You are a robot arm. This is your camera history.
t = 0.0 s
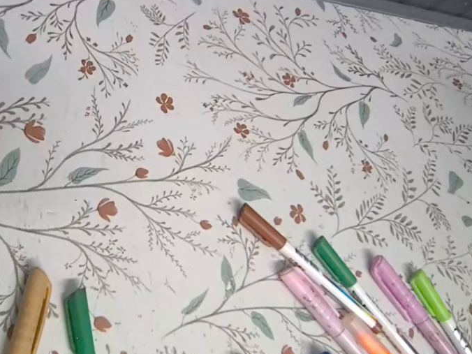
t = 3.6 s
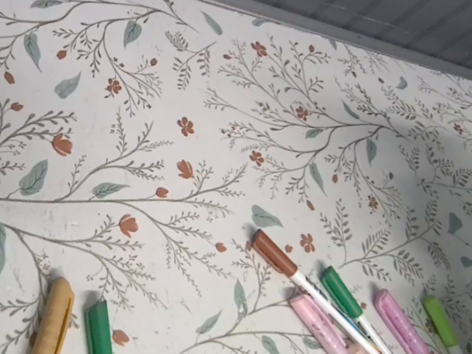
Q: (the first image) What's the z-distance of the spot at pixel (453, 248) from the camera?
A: 0.520 m
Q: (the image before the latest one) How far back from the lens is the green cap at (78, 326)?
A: 0.277 m
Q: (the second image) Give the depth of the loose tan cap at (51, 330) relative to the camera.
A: 0.266 m
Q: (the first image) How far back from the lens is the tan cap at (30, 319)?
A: 0.259 m
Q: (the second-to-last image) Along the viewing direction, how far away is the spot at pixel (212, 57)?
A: 0.443 m
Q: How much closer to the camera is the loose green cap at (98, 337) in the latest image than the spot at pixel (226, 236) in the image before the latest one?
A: 0.091 m
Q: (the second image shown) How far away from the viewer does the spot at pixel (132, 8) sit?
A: 0.425 m
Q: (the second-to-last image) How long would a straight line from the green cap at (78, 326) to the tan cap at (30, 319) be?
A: 0.031 m
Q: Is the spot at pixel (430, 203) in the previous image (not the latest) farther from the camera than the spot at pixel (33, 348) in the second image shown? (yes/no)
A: Yes
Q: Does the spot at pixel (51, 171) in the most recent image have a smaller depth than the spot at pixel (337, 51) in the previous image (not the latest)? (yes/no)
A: Yes
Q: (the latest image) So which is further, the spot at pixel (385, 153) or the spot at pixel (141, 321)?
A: The spot at pixel (385, 153)
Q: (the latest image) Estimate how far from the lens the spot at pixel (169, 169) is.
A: 0.381 m
